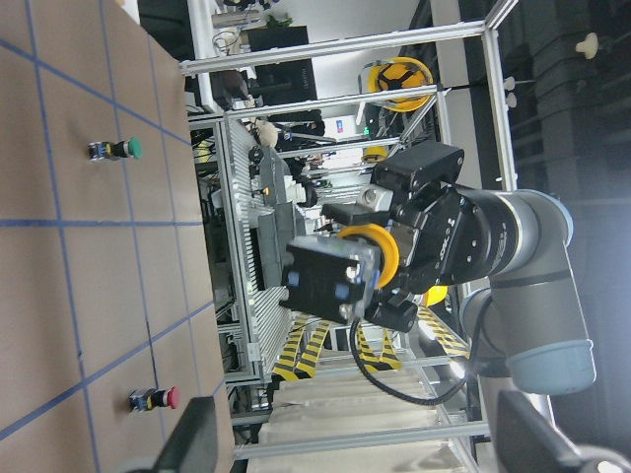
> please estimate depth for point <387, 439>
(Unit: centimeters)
116cm or so.
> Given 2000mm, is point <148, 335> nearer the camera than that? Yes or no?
yes
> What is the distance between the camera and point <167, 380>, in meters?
Its depth is about 0.90m.
